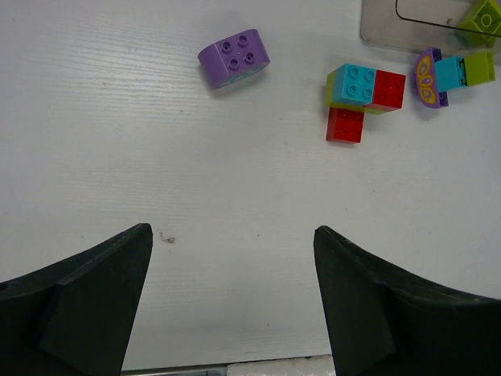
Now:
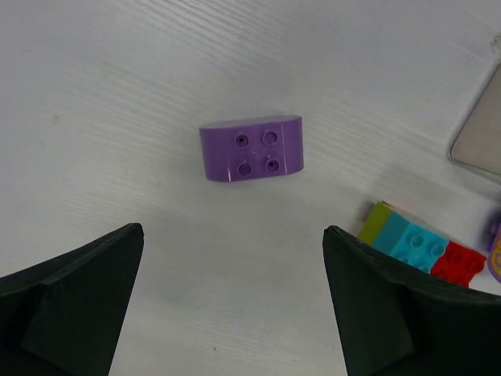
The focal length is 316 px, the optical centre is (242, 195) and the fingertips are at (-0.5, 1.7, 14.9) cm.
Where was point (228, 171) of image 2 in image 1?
[224, 66]
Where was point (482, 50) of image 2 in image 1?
out of view
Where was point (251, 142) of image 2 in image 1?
[232, 45]
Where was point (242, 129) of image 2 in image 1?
[224, 39]
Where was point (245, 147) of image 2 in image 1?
[230, 48]
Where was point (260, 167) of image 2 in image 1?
[243, 59]
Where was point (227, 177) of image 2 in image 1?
[226, 71]
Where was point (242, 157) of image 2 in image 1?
[230, 56]
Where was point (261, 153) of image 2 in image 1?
[240, 50]
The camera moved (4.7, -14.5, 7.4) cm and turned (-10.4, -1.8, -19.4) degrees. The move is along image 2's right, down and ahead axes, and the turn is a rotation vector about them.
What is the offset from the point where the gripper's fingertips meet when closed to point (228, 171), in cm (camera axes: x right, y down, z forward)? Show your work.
In image 1: (224, 66)
Lens distortion: small
Without the rotation = (224, 66) rotated by (10.4, 1.8, 19.4) degrees = (291, -3)
Parallax in y = -3 - 171 = -174 px
Pixels from centre = -3 - 195 = -198 px
Depth = (focal length * move down - pixels from centre * move ahead) / parallax = (316 * (-14.5) - (-198) * 7.4) / (-174) = (-4582 - (-1465.2)) / (-174) = -3116.8 / (-174) = 17.9 cm
Right of the camera = (x - centre x) * depth / focal length = (228 - 242) * 17.9 / 316 = -0.8 cm
Down from the camera = (y - centre y) * depth / focal length = (171 - 195) * 17.9 / 316 = -1.4 cm
From the fingertips = (right, down, depth) - fingertips = (-0.8, -1.4, 17.9) - (-0.5, 1.7, 14.9) = (-0.3, -3.1, 3.0) cm
Would the fingertips close on that exact spot? no
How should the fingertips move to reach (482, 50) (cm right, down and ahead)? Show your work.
In image 1: out of view, so can't triangulate
Estimated depth ~ 21.2 cm
Right of the camera ~ 16.4 cm
Down from the camera ~ -9.9 cm
From the fingertips = (right, down, depth) - fingertips = (16.4, -9.9, 21.2) - (-0.5, 1.7, 14.9) = (16.9, -11.6, 6.3) cm
Would the fingertips close on that exact spot? no
